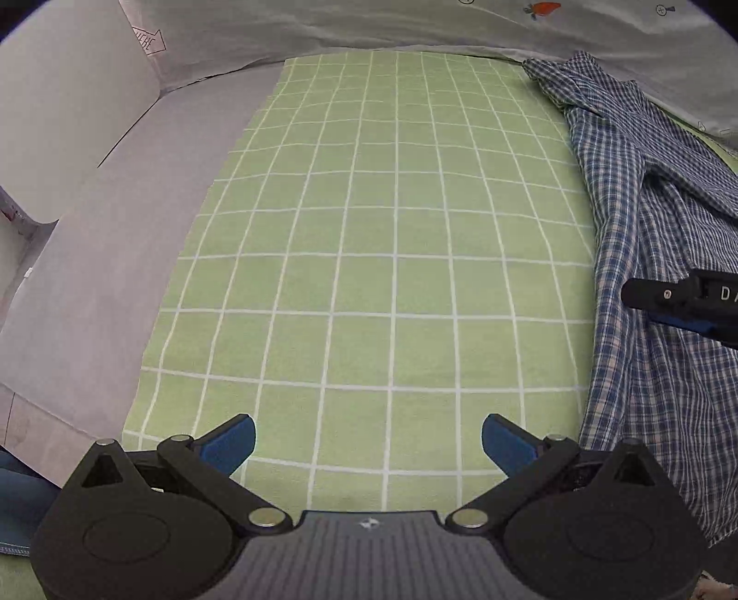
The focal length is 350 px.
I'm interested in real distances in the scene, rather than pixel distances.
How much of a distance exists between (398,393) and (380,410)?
13 millimetres

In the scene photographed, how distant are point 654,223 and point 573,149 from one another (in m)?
0.122

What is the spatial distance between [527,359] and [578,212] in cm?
15.4

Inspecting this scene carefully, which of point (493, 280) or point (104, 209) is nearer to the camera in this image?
point (493, 280)

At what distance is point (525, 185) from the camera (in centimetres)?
25.4

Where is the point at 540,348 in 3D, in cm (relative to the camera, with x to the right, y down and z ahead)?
(10.3, 0.8, 18.7)

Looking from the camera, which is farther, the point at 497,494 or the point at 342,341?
the point at 342,341

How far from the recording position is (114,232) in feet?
0.888

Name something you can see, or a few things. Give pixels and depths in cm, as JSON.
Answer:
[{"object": "shirt", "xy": [646, 231], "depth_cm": 22.5}]

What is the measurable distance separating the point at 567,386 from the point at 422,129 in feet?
0.894

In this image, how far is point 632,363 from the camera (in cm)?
17.5

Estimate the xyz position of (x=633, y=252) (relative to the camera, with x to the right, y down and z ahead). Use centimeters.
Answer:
(20.0, -6.2, 19.7)

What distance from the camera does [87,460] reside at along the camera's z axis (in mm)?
67

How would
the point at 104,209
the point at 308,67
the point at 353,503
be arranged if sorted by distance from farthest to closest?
the point at 308,67
the point at 104,209
the point at 353,503

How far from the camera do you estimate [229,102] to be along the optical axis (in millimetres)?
375

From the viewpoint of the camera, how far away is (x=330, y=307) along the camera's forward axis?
0.210m

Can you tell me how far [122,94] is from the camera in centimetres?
35.8

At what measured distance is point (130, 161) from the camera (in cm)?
33.9
